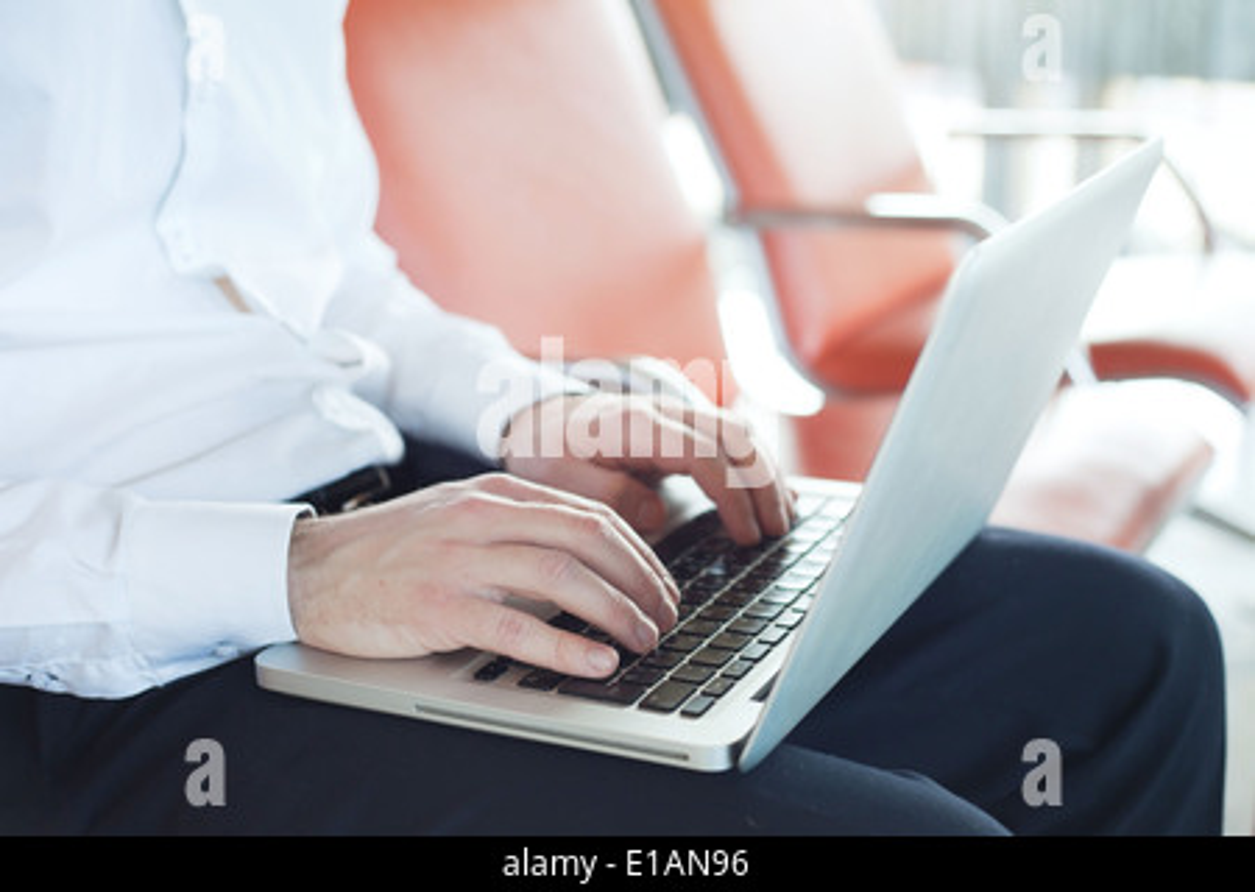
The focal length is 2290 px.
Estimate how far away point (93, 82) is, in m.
1.010
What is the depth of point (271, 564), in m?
0.931
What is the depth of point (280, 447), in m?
1.073
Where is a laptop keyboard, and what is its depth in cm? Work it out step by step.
Location: (706, 620)
Opposite edges: (481, 681), (849, 505)
Apparent size = sqrt((849 - 481)^2 + (681 - 505)^2) = 408 px
Physical size: about 17.4 cm
Depth = focal length * physical size / apparent size = 2290 * 17.4 / 408 = 97.7 cm
